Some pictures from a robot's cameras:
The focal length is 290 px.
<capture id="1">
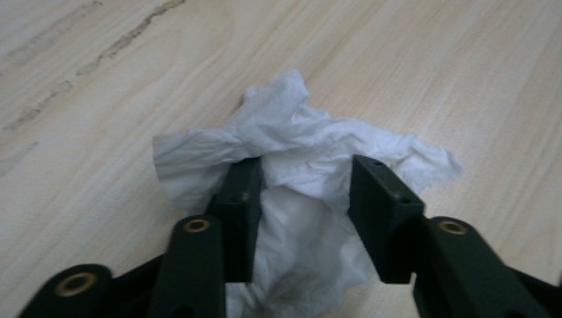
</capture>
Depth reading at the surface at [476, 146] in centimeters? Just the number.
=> 13.1
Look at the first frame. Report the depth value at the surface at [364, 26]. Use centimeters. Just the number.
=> 14.5
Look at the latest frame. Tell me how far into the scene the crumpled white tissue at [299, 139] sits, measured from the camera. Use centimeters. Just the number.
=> 9.5
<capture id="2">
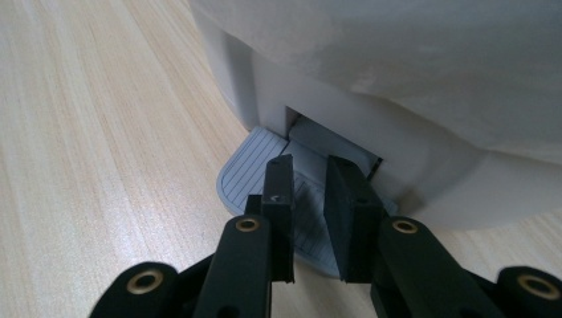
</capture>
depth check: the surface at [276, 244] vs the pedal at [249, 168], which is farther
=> pedal at [249, 168]
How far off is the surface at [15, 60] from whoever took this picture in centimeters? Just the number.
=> 15.8
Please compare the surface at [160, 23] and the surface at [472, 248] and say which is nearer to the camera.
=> surface at [472, 248]
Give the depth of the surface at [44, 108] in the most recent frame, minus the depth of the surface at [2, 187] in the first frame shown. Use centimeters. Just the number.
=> 4.1
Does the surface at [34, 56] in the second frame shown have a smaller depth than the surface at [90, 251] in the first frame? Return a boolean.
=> False
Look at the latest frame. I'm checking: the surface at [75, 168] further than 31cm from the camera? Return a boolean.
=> False
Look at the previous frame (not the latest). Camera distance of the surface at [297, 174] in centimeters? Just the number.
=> 9.8
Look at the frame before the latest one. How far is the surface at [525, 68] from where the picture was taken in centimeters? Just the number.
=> 14.9
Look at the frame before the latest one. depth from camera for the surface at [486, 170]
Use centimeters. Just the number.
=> 12.8
